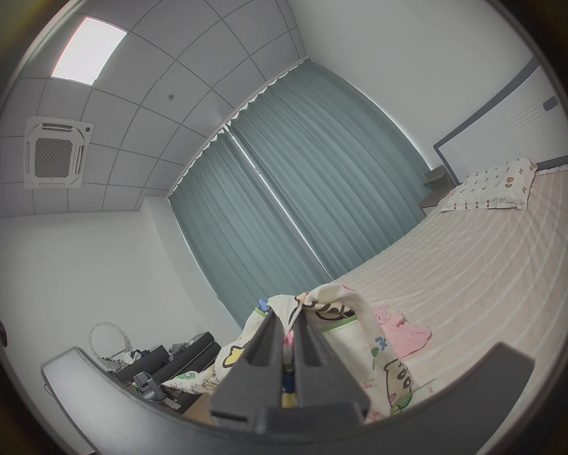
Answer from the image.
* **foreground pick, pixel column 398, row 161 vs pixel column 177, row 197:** pixel column 398, row 161
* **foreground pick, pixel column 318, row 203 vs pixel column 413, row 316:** pixel column 413, row 316
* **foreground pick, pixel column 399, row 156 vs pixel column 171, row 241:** pixel column 399, row 156
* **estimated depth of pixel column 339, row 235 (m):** 1.59
